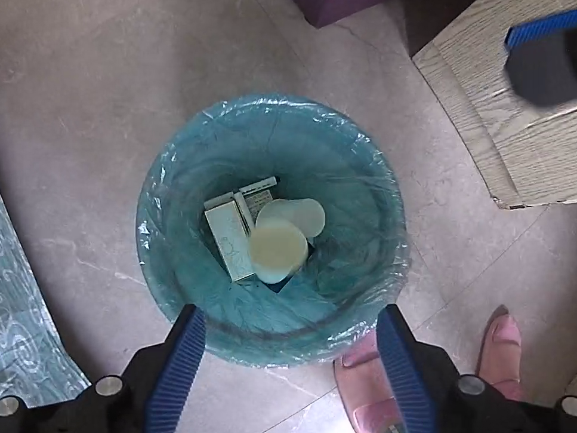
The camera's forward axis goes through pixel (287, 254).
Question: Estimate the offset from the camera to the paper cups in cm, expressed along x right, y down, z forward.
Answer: [-1.2, 1.6, 44.7]

